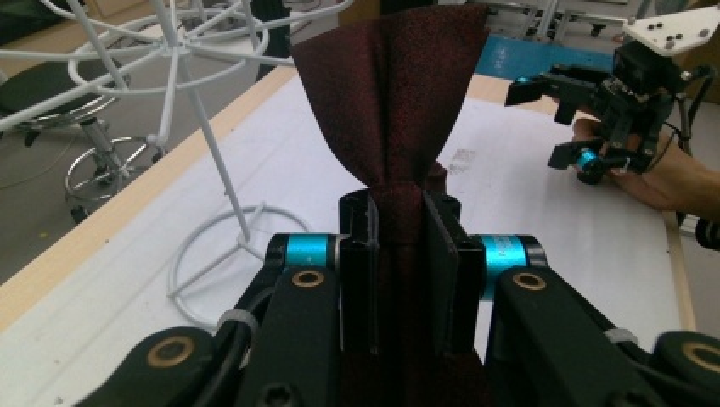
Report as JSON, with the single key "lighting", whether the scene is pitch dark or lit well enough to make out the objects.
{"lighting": "lit well enough to make out the objects"}

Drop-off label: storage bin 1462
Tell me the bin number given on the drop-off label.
The drop-off label gives bin number 1462.

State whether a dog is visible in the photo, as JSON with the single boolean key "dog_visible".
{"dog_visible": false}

depth of the surface at [564, 100] relative to the surface at [462, 245], how much more
No need to be exact. Say it as you would aloud.
twenty-nine centimetres

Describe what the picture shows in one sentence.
A black gripper with blue accents pinches a dark red piece of fabric above a white-topped table, with a white wire stand on the left and a hand beside another black gripper device on the right.

What depth would a depth sensor at the camera report for the cloth near [394, 102]? No need to be exact. Say it as you would aloud.
nine centimetres

